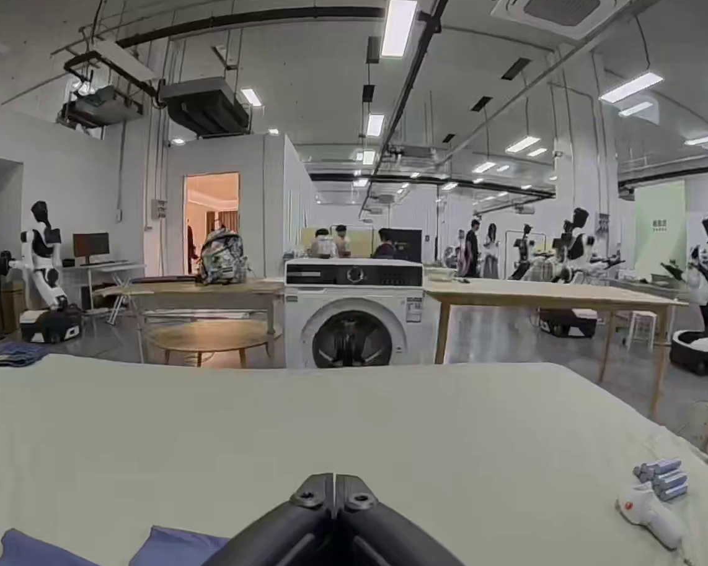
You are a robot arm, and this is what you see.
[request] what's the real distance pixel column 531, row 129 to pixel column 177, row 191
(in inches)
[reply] roughly 312.6 in
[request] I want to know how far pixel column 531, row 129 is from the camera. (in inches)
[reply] roughly 290.3 in
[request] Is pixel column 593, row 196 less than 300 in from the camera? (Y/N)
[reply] Y
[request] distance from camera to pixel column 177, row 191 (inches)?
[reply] roughly 242.2 in
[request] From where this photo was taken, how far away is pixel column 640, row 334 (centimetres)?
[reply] roughly 349.7 cm
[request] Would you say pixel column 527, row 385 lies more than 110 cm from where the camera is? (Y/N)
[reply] N
